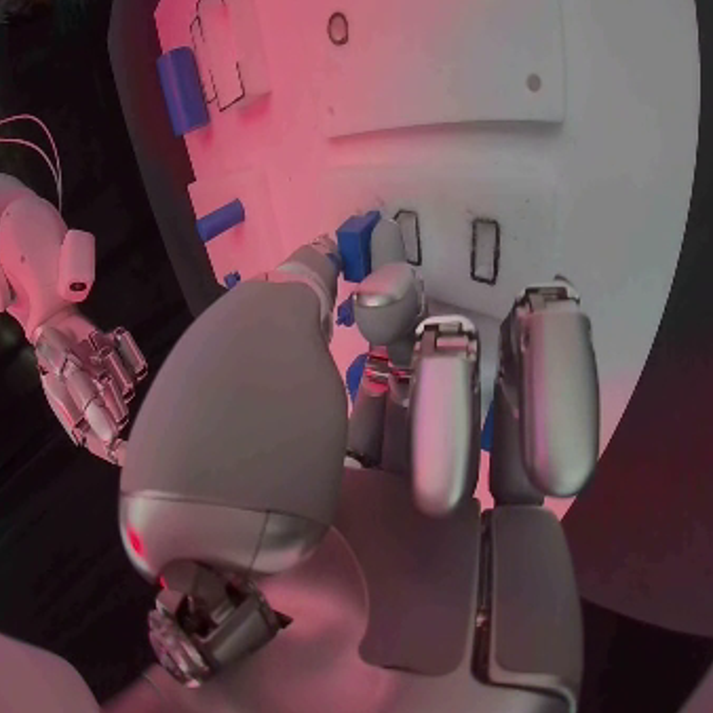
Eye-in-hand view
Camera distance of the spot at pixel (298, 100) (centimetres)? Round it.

13 centimetres

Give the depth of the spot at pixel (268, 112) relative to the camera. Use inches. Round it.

6 inches

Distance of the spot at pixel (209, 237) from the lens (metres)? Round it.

0.19 metres

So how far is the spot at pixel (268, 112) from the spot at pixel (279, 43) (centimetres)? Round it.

4 centimetres

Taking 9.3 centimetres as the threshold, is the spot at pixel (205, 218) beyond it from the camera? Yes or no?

yes

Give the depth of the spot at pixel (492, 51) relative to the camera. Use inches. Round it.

3 inches

